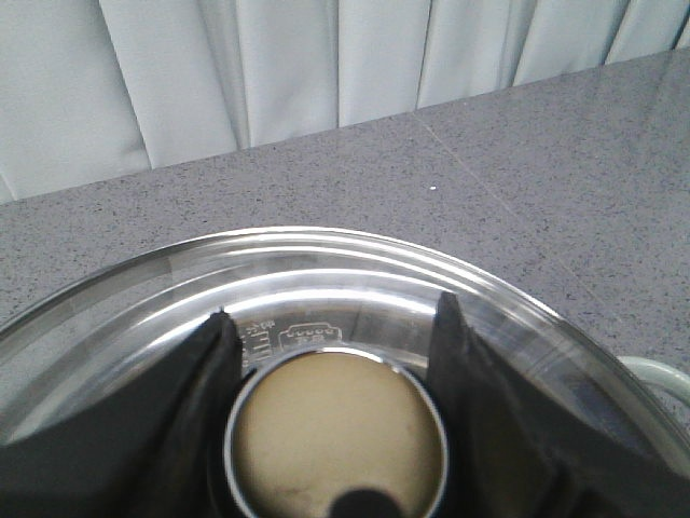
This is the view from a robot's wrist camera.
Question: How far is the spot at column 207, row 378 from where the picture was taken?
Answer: Estimated at 3.8 inches.

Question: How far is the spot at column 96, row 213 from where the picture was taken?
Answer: Estimated at 17.7 inches.

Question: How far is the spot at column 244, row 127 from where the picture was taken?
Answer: Estimated at 20.0 inches.

